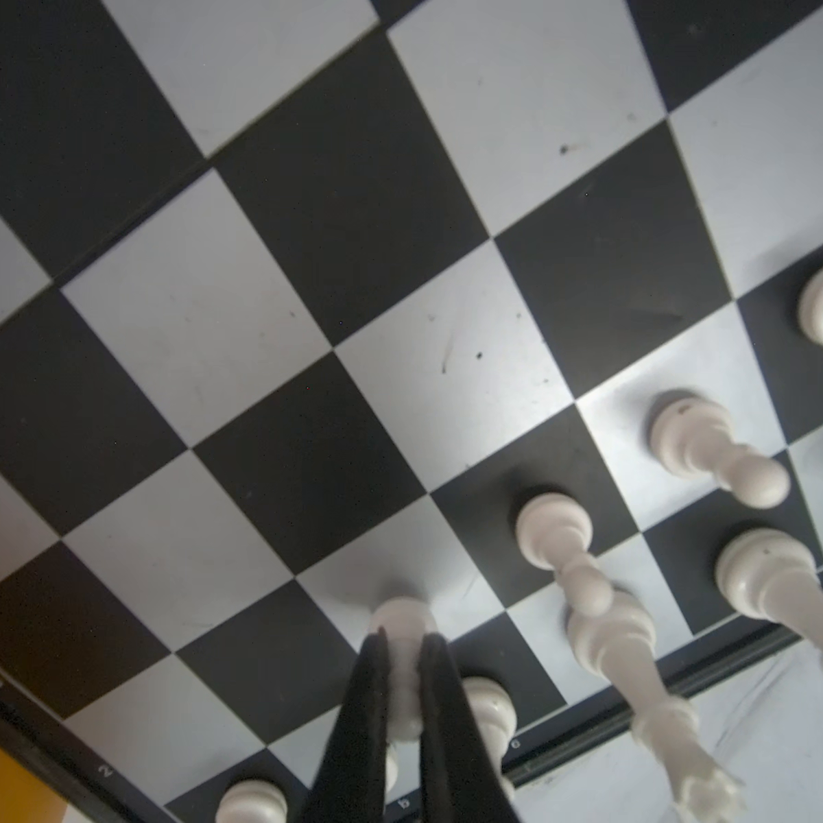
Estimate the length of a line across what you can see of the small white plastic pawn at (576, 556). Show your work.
True size ~ 2.3 cm
Endpoints: (526, 503), (612, 594)
Size in the image = sqrt((612 - 526)**2 + (594 - 503)**2) = 125 px
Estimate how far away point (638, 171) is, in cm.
8.4
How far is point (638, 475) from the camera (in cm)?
10.1
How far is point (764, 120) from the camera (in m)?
0.08
